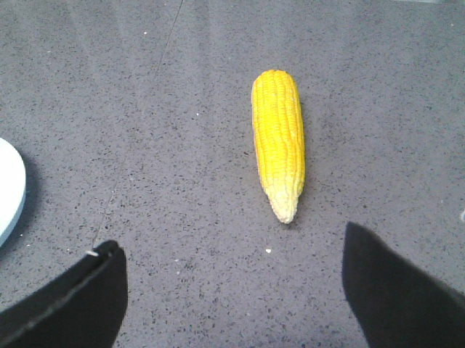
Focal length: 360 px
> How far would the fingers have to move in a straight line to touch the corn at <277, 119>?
approx. 9.4 inches
